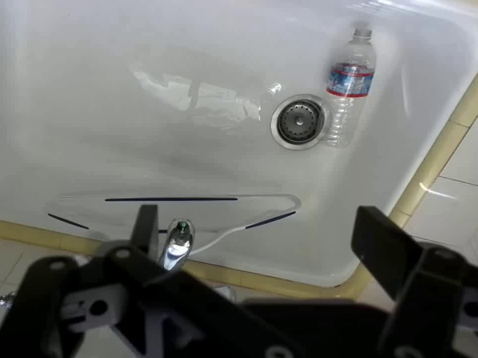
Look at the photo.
Is the drain at (298, 120) small enough across to fit a 1.8 inches opening? Return a boolean. -> False
